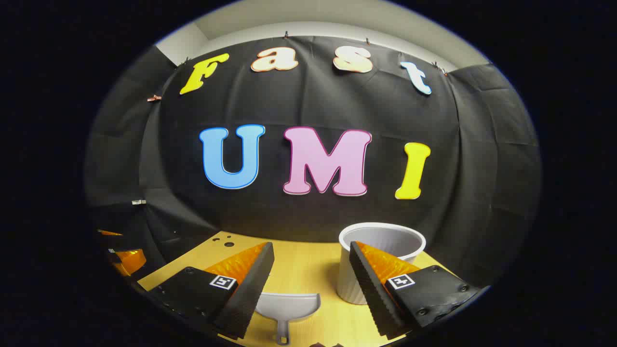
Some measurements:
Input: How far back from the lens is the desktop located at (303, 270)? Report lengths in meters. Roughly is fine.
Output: 0.48 m
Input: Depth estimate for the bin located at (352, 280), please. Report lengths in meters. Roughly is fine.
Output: 0.26 m
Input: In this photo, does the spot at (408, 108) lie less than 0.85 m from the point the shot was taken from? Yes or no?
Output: Yes
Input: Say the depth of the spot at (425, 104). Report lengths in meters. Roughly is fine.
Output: 0.54 m
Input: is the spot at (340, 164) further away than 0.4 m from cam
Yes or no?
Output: Yes
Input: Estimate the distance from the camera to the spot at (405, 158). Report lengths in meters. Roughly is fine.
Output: 0.59 m
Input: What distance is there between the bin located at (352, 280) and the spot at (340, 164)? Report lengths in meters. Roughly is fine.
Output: 0.46 m
